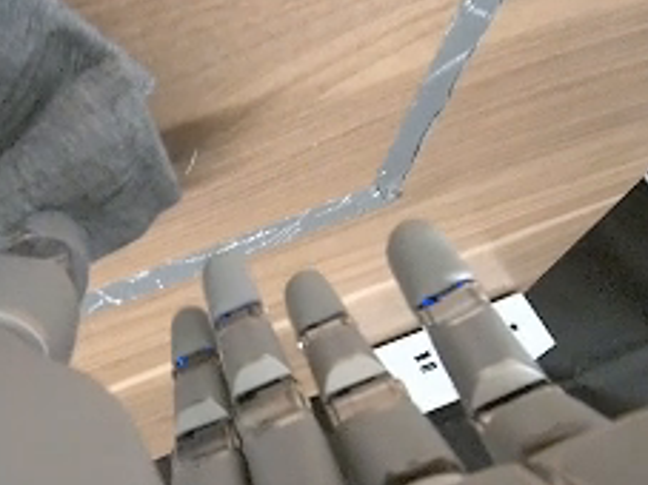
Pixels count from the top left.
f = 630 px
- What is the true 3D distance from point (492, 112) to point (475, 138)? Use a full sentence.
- The direct distance between point (492, 112) and point (475, 138) works out to 1.4 centimeters.
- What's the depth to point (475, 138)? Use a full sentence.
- Seen from the camera, point (475, 138) lies at a depth of 32.3 centimeters.
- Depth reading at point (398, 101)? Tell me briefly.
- The camera is separated from point (398, 101) by 26.7 centimeters.
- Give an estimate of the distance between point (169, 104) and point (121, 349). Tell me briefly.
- Point (169, 104) and point (121, 349) are 14.8 centimeters apart.
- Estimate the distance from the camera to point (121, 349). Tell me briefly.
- The distance between the lens and point (121, 349) is 30.6 centimeters.
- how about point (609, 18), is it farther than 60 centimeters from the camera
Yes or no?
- no
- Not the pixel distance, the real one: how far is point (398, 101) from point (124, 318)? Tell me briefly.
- As the crow flies, point (398, 101) to point (124, 318) is 13.9 centimeters.
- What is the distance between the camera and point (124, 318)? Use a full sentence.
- From the look of it, point (124, 318) is 28.5 centimeters from the camera.
